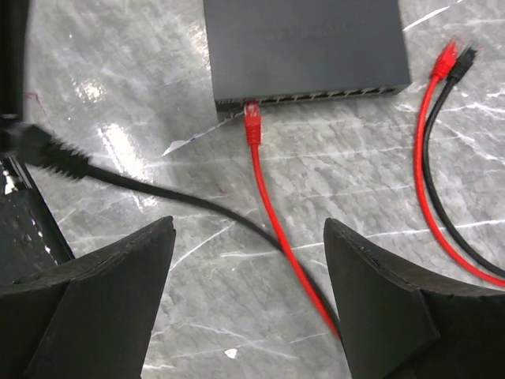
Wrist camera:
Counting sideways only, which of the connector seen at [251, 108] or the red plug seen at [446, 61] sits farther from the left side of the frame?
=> the red plug
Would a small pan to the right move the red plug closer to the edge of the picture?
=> no
